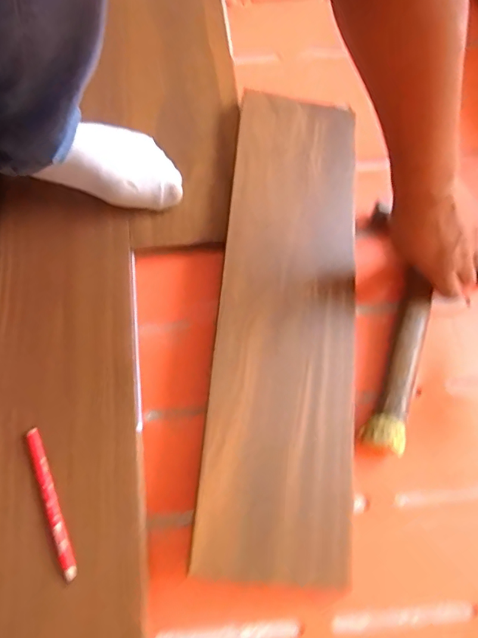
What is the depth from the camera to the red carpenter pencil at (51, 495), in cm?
44.7
